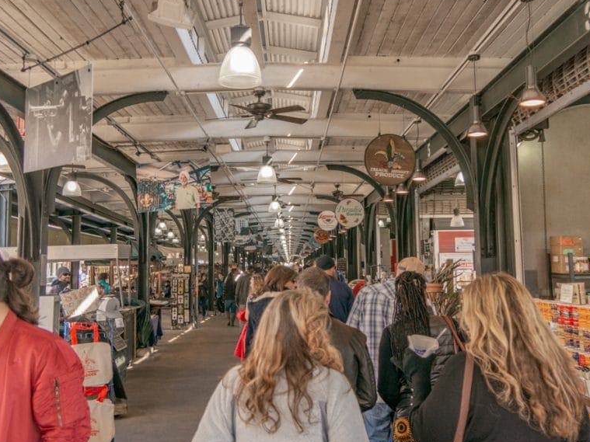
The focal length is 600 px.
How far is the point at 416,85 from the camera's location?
8088 millimetres

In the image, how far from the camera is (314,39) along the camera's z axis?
794 cm

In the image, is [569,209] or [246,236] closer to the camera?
[569,209]

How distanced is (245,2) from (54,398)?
4839 millimetres

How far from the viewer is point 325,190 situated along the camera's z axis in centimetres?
2008

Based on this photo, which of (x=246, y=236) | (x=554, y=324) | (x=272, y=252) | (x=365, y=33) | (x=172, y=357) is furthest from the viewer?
(x=272, y=252)

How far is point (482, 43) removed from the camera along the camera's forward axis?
677 cm

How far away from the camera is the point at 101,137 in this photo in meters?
11.3

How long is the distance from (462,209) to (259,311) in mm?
13087

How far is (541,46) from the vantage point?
20.6 feet

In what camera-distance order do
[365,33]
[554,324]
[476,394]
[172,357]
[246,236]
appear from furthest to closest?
[246,236], [172,357], [365,33], [554,324], [476,394]

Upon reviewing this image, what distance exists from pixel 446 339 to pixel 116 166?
10378mm

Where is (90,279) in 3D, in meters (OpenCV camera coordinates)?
(-6.08, 1.73, 17.94)

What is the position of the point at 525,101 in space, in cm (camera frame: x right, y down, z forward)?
(205, -107, 536)

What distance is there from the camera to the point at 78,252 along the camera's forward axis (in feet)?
32.4

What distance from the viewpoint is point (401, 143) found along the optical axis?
8.94 m

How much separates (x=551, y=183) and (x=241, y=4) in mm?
5483

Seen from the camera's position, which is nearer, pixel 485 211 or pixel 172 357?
pixel 485 211

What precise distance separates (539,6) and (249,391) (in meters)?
5.78

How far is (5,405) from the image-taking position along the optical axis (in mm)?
2157

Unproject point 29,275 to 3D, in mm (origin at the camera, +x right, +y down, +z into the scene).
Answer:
(-1134, 232, 2569)

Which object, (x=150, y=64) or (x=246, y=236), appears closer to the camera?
(x=150, y=64)

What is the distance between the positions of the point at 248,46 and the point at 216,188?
13.6m
